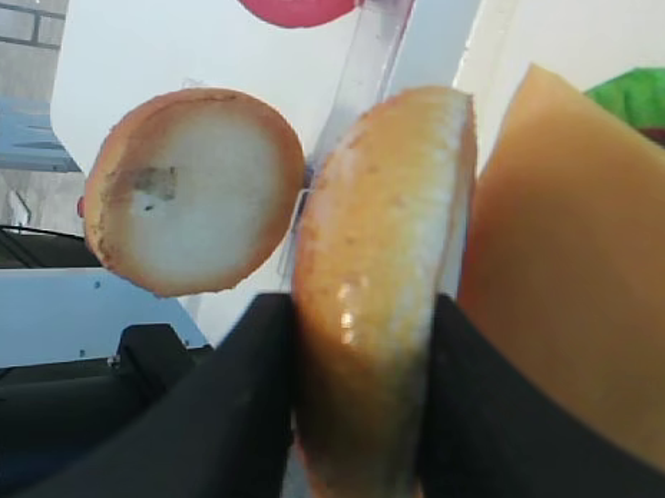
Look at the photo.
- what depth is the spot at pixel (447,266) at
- 11.7 cm
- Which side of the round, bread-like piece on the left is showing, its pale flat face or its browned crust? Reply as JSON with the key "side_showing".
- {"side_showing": "pale flat face"}
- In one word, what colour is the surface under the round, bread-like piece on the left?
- White
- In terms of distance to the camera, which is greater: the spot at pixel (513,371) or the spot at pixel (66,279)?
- The spot at pixel (66,279)
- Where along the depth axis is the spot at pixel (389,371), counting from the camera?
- 10.6 cm
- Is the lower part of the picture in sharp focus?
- No, the dark shapes and the bottom of the bread-like piece there are blurry.
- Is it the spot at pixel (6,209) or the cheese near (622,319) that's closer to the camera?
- The cheese near (622,319)
